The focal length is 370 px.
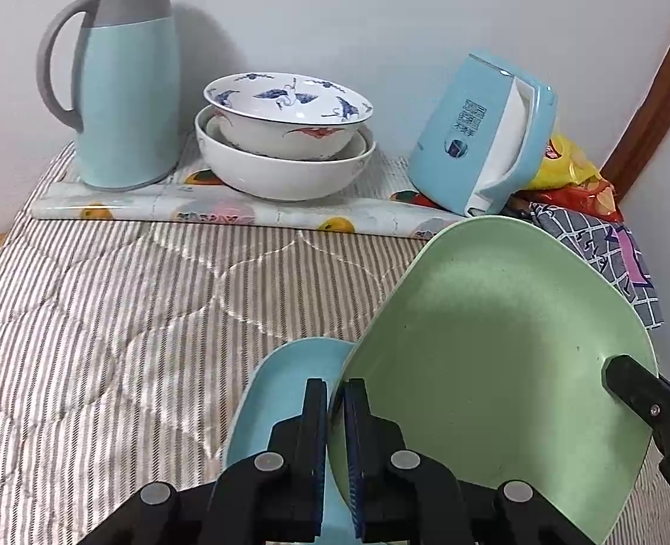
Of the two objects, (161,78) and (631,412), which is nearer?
(631,412)

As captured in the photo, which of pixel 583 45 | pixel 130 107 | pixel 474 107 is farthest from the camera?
pixel 583 45

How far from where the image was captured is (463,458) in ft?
0.443

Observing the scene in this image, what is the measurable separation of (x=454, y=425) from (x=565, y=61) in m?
0.604

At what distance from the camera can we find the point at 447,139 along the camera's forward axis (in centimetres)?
40.4

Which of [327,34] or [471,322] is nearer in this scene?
[471,322]

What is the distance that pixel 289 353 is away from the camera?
248 millimetres

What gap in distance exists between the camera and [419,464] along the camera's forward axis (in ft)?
0.240

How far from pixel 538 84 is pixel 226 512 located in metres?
0.415

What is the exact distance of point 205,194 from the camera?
1.141 ft

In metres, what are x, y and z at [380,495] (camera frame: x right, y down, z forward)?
(0.010, 0.048, 0.069)

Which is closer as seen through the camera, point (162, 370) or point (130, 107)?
point (162, 370)

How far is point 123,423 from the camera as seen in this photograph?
20.6 cm

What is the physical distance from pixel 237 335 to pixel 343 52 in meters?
0.373

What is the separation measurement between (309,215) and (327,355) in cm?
15.5

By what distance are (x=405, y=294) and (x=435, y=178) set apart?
332mm

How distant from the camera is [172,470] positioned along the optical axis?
0.644ft

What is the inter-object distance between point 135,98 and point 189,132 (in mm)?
162

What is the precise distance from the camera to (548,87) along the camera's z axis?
0.970ft

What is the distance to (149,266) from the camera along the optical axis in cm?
29.7

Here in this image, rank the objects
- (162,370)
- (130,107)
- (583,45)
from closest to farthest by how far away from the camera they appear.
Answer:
(162,370) → (130,107) → (583,45)

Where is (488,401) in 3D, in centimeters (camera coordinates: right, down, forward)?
(6.9, 5.7, 14.7)

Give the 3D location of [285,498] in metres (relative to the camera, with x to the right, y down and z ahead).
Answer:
(-0.011, 0.048, 0.067)
